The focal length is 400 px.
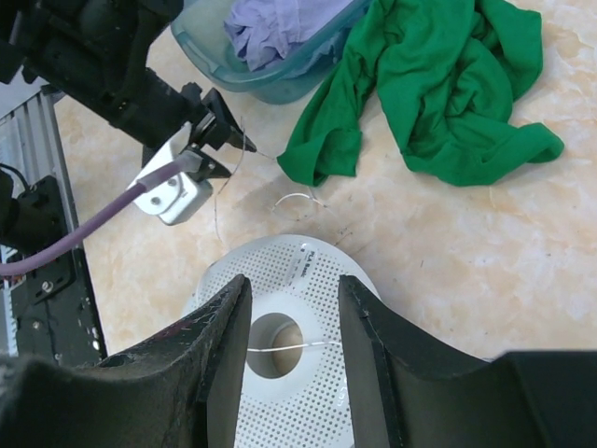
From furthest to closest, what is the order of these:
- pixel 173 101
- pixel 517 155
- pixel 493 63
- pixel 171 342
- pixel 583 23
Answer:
1. pixel 583 23
2. pixel 493 63
3. pixel 517 155
4. pixel 173 101
5. pixel 171 342

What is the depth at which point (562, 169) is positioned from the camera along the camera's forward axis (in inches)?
14.84

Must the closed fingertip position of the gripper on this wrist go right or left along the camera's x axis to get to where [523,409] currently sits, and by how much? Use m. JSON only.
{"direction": "right", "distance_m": 0.019}

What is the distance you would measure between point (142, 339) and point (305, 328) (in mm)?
233

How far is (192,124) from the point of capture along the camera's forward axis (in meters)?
0.334

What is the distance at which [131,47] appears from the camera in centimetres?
29.2

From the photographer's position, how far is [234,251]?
1.273ft

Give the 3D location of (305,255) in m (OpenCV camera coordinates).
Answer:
(0.006, 0.028, 0.363)

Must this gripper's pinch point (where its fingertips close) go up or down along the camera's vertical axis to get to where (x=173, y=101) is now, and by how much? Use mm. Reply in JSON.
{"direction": "up", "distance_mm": 125}

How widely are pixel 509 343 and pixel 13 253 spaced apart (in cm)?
61.3

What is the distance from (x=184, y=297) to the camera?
1.544ft

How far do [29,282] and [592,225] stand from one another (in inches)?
26.21

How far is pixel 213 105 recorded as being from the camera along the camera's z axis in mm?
377

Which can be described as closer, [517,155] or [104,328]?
[517,155]

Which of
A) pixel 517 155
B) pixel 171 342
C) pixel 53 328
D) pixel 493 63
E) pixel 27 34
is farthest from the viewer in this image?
pixel 53 328

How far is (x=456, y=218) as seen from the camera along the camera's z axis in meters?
0.395

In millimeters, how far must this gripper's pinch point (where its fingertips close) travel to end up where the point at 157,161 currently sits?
190

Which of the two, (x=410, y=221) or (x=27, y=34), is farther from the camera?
(x=410, y=221)

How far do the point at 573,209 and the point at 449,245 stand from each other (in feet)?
0.374

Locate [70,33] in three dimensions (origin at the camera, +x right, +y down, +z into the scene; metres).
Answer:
(-0.158, -0.133, 0.282)

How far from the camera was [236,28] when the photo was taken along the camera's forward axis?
57.1 centimetres

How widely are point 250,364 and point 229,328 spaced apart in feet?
0.870

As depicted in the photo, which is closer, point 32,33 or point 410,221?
point 32,33

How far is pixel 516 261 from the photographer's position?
0.361 m

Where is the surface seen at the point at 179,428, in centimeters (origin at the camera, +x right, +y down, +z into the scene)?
(-1.8, 3.1, 6.1)

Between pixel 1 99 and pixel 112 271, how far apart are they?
0.449m

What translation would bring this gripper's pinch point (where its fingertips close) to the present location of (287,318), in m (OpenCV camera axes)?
(-0.009, 0.064, 0.216)
